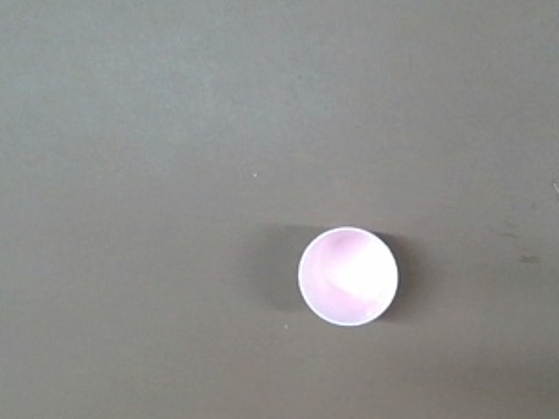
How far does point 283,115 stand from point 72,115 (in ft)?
0.62

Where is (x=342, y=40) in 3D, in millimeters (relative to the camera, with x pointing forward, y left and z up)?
(609, -55, 141)

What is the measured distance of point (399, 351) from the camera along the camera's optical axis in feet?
2.03

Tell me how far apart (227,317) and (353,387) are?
0.13 m

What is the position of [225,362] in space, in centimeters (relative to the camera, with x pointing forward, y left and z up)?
(64.5, 5.0, -14.3)

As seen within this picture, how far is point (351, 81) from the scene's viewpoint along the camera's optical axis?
610 millimetres

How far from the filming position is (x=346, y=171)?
61.6 centimetres

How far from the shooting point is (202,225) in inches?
25.18

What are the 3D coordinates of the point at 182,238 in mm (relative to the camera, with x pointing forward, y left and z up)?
(643, 87, -27)

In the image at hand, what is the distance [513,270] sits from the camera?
0.60m

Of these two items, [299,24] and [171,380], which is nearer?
[299,24]

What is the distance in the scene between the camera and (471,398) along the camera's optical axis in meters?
0.61

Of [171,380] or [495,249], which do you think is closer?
[495,249]

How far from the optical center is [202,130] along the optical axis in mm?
634

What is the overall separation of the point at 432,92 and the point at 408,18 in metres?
0.06

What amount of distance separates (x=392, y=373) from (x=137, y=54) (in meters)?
0.36

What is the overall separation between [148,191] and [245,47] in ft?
0.50

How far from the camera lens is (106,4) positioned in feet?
2.10

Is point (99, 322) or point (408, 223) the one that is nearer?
point (408, 223)

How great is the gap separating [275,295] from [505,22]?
1.002 ft

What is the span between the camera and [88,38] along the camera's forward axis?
2.114ft
